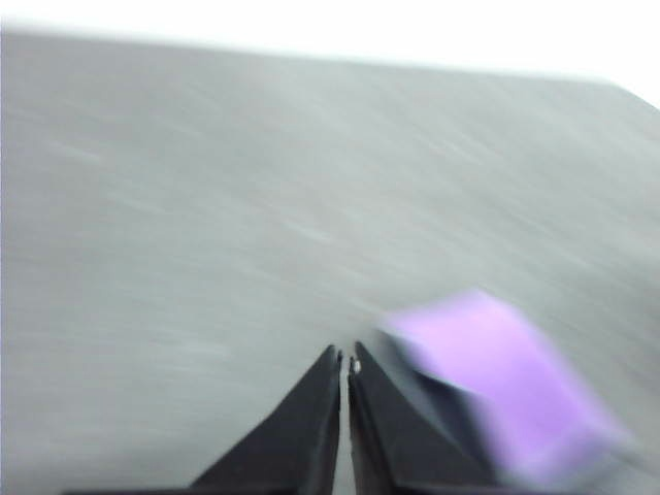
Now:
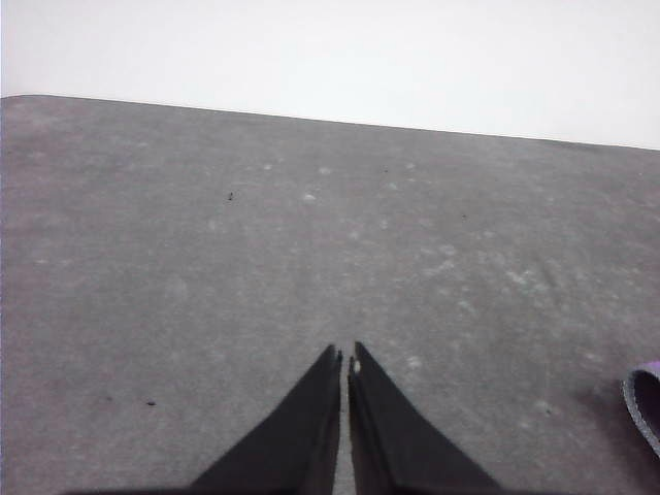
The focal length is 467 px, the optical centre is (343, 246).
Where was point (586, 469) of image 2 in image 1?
hidden
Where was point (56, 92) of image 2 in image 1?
out of view
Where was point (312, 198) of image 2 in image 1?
[99, 156]
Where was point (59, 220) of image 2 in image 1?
out of view
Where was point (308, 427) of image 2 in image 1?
on the gripper
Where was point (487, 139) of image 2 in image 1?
[302, 66]
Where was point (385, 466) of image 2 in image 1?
on the gripper
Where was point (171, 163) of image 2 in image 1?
out of view
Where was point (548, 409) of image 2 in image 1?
hidden
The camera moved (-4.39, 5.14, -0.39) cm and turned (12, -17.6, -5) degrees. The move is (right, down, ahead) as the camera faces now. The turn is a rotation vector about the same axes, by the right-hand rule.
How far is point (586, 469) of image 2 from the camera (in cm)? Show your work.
Same point in image 1: hidden, so can't triangulate
Depth ≈ 24.3 cm
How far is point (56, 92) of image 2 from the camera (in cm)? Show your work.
Same point in image 1: out of view, so can't triangulate
Depth ≈ 66.5 cm
